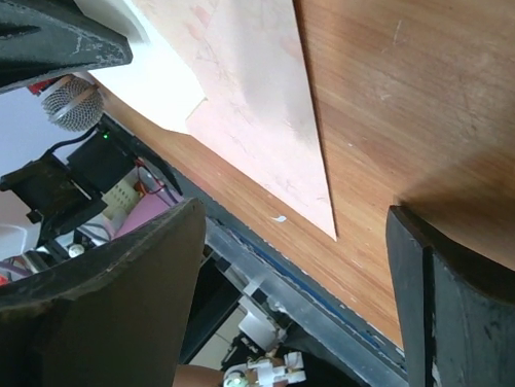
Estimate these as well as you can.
Query: How far do I need to slide sideways to line up with the microphone?
A) left by 21.0cm B) right by 21.0cm
Result: A)
Query: Along the approach direction, how far is the microphone past the fingertips?
A) 35.6cm B) 20.6cm
Result: B)
